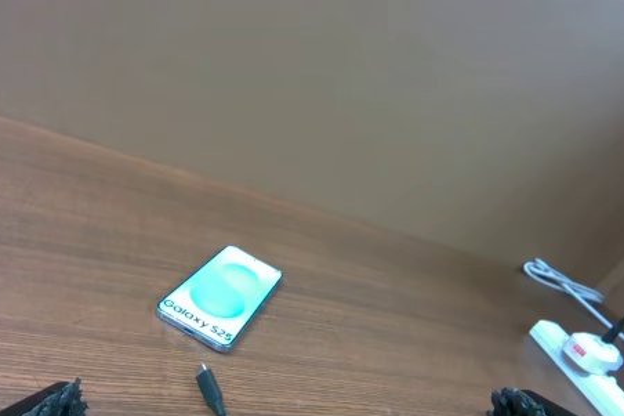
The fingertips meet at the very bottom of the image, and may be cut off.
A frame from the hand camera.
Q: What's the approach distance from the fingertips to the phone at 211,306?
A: 0.255 metres.
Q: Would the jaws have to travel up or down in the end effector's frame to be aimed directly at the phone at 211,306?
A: Down.
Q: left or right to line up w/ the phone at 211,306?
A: Left.
